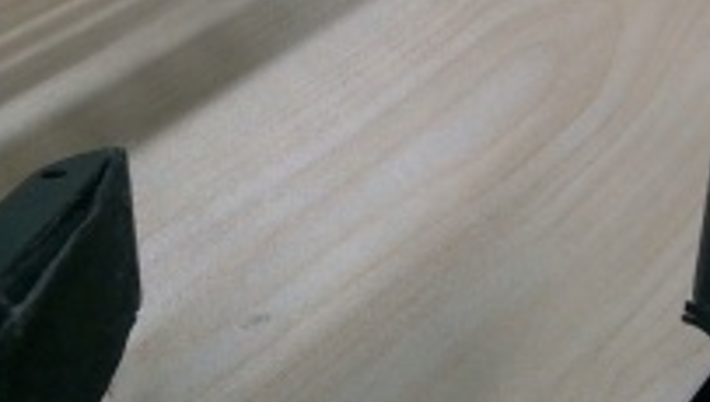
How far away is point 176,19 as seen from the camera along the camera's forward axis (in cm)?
14.9

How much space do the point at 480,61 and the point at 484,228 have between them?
38mm

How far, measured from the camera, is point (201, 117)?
0.141 m

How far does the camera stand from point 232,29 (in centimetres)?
15.0

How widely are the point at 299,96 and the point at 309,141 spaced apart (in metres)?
0.010

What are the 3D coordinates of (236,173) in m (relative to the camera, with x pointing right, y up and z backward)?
(-0.021, 0.005, -0.137)

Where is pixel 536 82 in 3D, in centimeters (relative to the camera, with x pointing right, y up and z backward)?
(3.8, 2.5, -15.8)

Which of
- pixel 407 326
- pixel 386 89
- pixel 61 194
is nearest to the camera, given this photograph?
pixel 61 194

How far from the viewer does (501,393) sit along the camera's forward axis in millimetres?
128

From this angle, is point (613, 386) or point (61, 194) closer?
point (61, 194)

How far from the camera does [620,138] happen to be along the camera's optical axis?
155 mm

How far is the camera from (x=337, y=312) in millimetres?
129

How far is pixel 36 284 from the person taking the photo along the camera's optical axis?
6.9cm

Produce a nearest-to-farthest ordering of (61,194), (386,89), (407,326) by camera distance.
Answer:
(61,194) < (407,326) < (386,89)

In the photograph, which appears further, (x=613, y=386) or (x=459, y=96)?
(x=459, y=96)

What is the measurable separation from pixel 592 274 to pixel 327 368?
0.052 metres

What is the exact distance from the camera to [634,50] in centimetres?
16.6

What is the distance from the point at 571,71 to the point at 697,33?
36mm

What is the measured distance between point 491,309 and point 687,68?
77 mm

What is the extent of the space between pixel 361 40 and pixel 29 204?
0.296ft

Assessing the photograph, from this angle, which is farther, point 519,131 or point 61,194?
point 519,131

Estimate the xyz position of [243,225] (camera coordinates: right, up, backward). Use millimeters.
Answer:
(-19, -4, -133)

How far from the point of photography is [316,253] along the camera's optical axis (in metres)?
0.133
